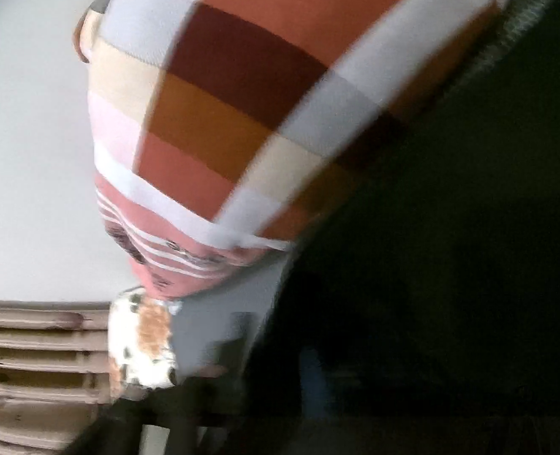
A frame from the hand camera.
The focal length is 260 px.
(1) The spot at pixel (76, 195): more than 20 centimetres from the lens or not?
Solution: yes
